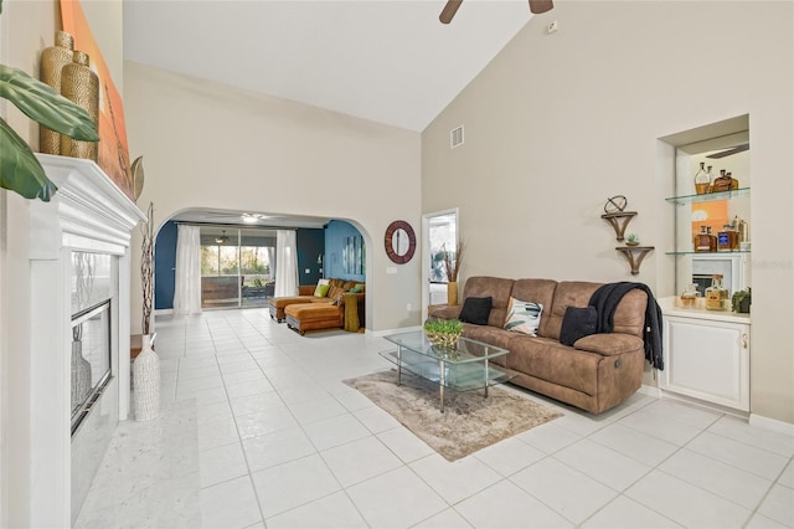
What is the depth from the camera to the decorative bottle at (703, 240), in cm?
318.9
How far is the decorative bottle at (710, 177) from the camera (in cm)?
322.0
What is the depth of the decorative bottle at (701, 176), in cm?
324.8
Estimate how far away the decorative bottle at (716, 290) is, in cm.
307.3
